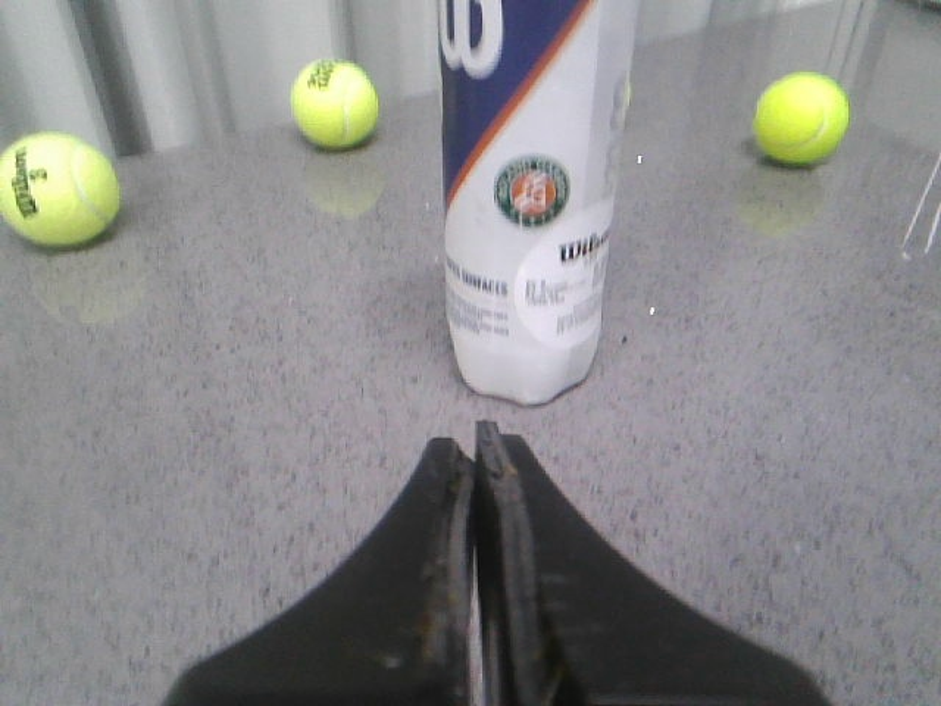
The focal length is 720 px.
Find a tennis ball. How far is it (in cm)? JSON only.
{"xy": [61, 191], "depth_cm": 42.2}
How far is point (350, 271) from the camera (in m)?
0.44
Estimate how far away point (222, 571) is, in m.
0.27
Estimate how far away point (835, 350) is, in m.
0.38
